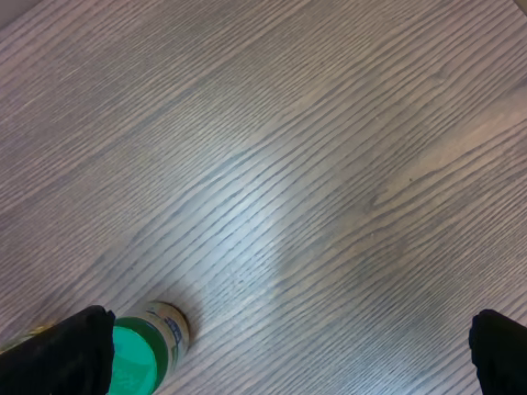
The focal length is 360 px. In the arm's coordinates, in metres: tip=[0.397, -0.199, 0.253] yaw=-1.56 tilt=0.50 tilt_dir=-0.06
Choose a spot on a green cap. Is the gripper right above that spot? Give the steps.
Green cap: at (134, 368)
Where the gripper would land: (292, 250)
Error right in the image ≈ -0.117 m
Error up in the image ≈ -0.082 m
Image right, in the arm's axes = (cos(yaw), sin(yaw)) = (cos(-1.56), sin(-1.56)) = (0.011, -1.000)
Image up, in the arm's axes = (-sin(yaw), cos(yaw)) = (1.000, 0.011)
Move = error right × image right + error up × image up = -0.117 × (0.011, -1.000) + (-0.082) × (1.000, 0.011) = (-0.083, 0.116) m
New position = tip + move = (0.397, -0.199) + (-0.083, 0.116) = (0.314, -0.083) m
Length of the move = √((-0.083)² + 0.116²) = 0.143 m
Lined up (within 0.02 m)? 0.143 ≥ 0.02, so no
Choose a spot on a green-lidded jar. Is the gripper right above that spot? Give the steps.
Green-lidded jar: at (152, 333)
Where the gripper would land: (292, 250)
Error right in the image ≈ -0.109 m
Error up in the image ≈ -0.059 m
Image right, in the arm's axes = (cos(yaw), sin(yaw)) = (cos(-1.56), sin(-1.56)) = (0.011, -1.000)
Image up, in the arm's axes = (-sin(yaw), cos(yaw)) = (1.000, 0.011)
Move = error right × image right + error up × image up = -0.109 × (0.011, -1.000) + (-0.059) × (1.000, 0.011) = (-0.060, 0.108) m
New position = tip + move = (0.397, -0.199) + (-0.060, 0.108) = (0.337, -0.091) m
Length of the move = √((-0.060)² + 0.108²) = 0.124 m
Lined up (within 0.02 m)? 0.124 ≥ 0.02, so no
